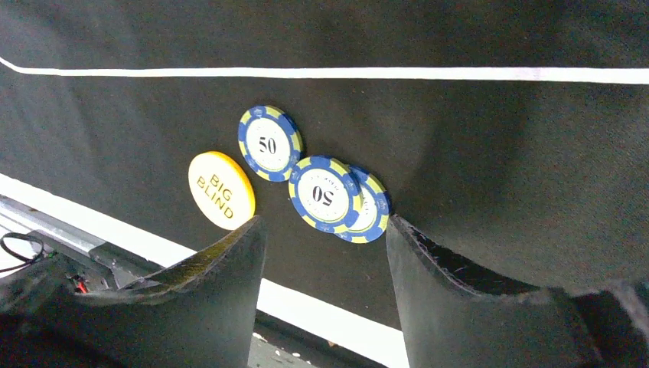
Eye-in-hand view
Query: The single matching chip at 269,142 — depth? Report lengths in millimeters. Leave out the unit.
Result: 168
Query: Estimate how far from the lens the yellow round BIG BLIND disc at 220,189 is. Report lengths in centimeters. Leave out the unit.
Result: 19.8
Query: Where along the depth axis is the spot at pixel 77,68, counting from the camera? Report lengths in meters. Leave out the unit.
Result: 0.239
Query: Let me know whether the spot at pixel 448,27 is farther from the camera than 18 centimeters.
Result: No
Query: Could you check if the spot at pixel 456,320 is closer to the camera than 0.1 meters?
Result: Yes
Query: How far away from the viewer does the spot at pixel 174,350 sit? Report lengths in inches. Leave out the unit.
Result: 2.5
